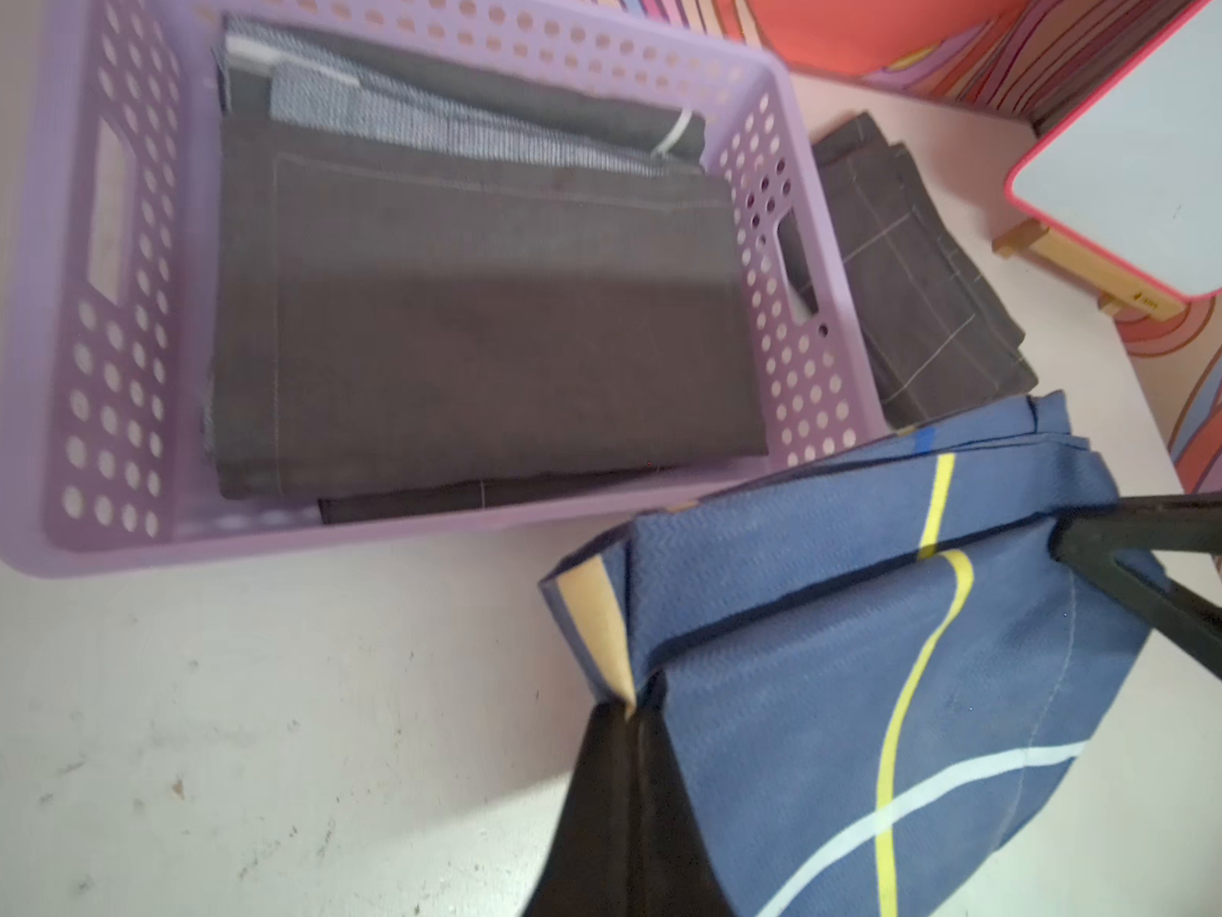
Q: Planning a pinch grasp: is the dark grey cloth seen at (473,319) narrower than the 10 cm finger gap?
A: nope
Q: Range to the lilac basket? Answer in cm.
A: 17.3 cm
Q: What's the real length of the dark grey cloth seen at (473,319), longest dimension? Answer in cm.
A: 26.6 cm
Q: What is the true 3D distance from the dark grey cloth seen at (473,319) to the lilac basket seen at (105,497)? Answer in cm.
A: 14.7 cm
